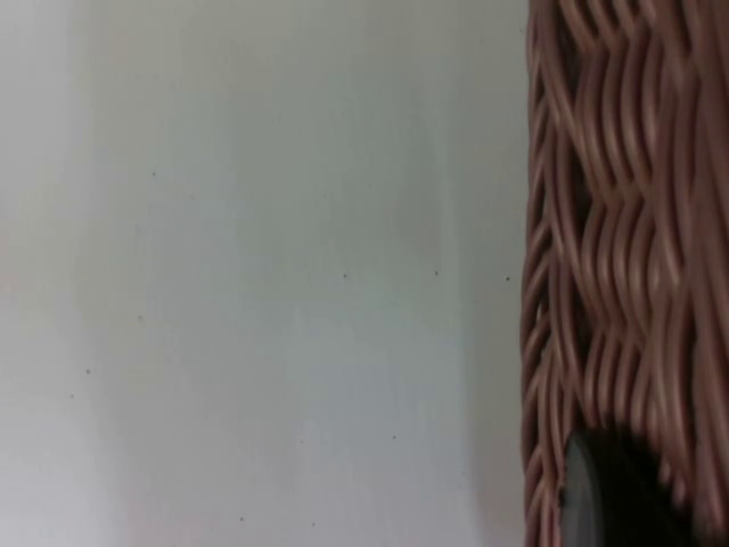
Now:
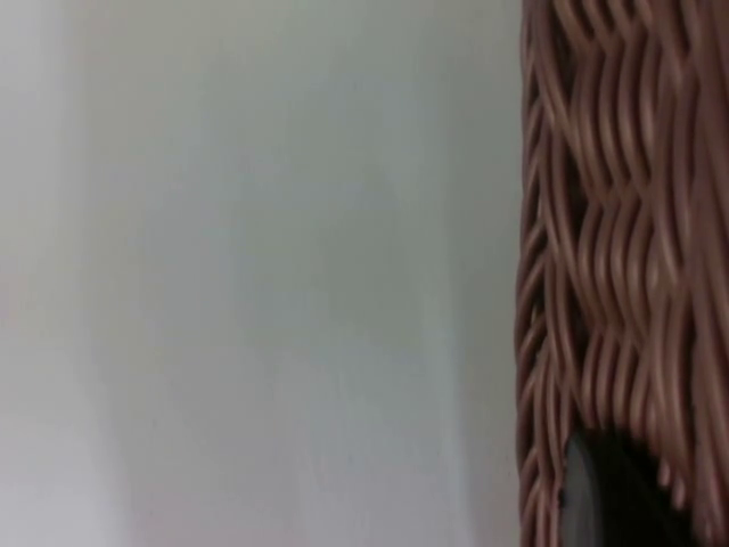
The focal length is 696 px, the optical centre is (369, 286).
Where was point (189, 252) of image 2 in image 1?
[164, 56]
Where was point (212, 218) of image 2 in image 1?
[185, 19]
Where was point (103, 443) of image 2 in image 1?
[89, 256]
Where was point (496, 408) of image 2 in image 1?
[497, 228]
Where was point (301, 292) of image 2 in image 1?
[287, 103]
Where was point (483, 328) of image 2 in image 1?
[483, 144]
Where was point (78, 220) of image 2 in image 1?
[41, 19]
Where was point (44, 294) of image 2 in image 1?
[13, 99]
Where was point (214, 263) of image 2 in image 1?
[191, 69]
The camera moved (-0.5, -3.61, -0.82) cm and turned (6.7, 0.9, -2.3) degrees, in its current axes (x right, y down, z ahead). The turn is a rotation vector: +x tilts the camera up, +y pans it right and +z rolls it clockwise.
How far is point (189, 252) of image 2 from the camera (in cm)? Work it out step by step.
In image 1: (164, 56)
Lens distortion: small
Corrected for the turn = (164, 56) rotated by (-6.7, -0.9, 2.3) degrees = (166, 135)
Parallax in y = 135 − 252 = -117 px
Pixels from centre = 135 − 286 = -151 px
Depth = (focal length × move down − pixels from centre × move ahead) ÷ parallax = (696 × (-3.61) − (-151) × (-0.82)) ÷ (-117) = (-2512.56 − 123.82) ÷ (-117) = -2636.38 ÷ (-117) = 22.5 cm
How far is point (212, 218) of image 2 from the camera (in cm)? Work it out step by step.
In image 1: (185, 19)
Lens distortion: small
Corrected for the turn = (185, 19) rotated by (-6.7, -0.9, 2.3) degrees = (189, 101)
Parallax in y = 101 − 218 = -117 px
Pixels from centre = 101 − 286 = -185 px
Depth = (focal length × move down − pixels from centre × move ahead) ÷ parallax = (696 × (-3.61) − (-185) × (-0.82)) ÷ (-117) = (-2512.56 − 151.7) ÷ (-117) = -2664.26 ÷ (-117) = 22.8 cm
